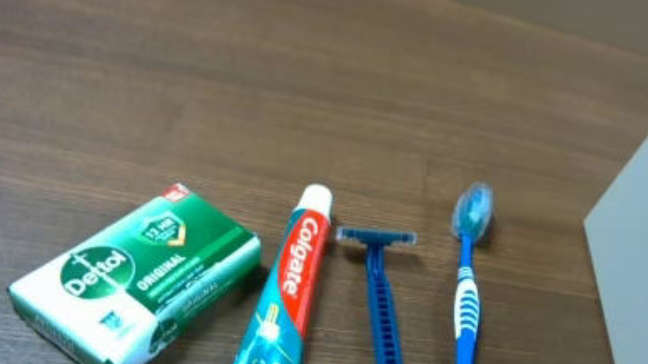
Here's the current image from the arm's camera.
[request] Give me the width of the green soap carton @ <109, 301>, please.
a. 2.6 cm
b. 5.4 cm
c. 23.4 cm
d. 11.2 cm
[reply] b
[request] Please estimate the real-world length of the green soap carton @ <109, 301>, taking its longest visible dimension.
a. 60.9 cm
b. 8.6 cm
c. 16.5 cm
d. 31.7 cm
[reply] b
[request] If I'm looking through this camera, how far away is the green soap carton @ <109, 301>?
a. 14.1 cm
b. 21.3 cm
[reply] b
